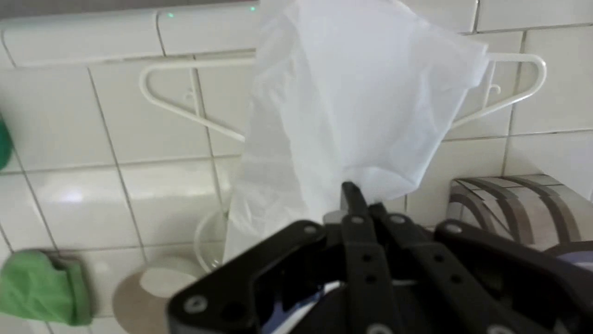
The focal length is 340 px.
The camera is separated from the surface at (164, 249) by 0.439 meters.
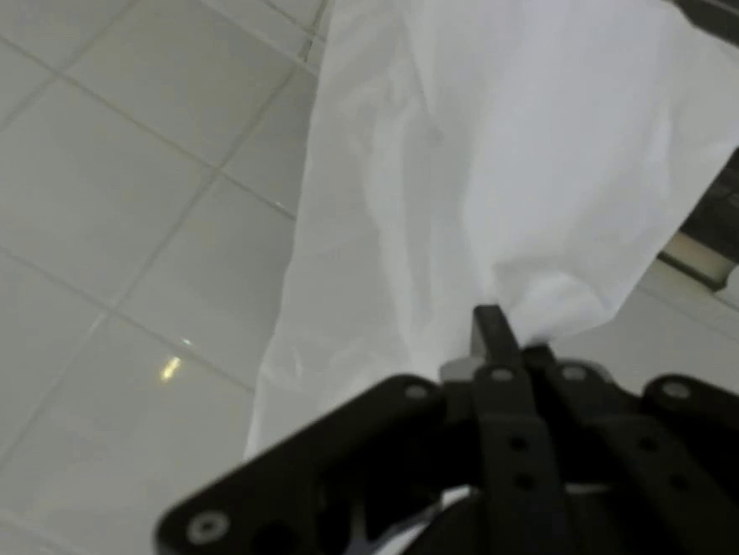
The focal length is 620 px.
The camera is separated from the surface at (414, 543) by 0.086 meters.
